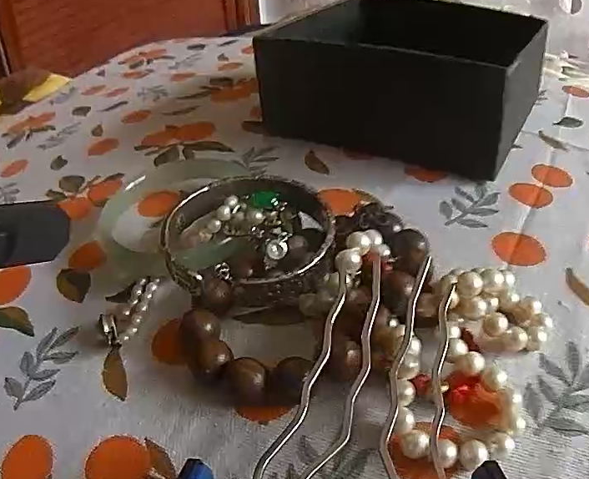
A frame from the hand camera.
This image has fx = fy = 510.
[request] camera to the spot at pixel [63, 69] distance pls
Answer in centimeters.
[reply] around 94.5 cm
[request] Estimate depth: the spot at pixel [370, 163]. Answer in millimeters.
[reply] around 247 mm
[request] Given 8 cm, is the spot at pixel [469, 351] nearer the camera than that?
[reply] no
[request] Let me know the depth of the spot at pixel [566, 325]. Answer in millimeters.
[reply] around 154 mm
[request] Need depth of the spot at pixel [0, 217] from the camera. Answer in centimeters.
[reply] around 13.0 cm
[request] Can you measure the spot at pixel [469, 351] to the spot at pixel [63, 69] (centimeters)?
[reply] around 103.4 cm
